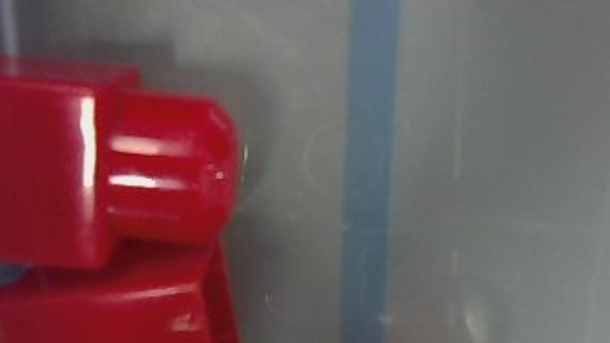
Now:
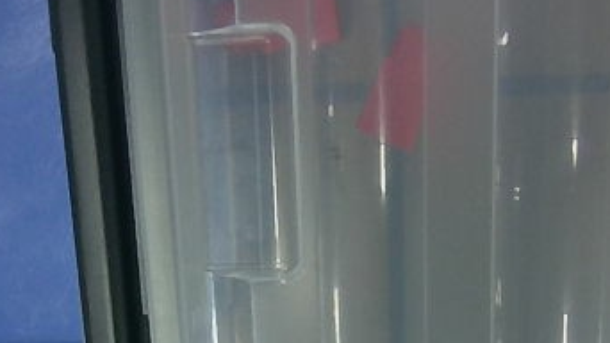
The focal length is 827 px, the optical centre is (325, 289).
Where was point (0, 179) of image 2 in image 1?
out of view
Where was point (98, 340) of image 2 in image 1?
out of view
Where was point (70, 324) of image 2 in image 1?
out of view
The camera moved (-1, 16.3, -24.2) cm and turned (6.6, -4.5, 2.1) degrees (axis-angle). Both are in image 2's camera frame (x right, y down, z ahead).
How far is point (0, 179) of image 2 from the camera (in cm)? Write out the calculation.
In image 1: out of view, so can't triangulate
Estimated depth ~ 44.8 cm
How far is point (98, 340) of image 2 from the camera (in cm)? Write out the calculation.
In image 1: out of view, so can't triangulate
Estimated depth ~ 28.3 cm
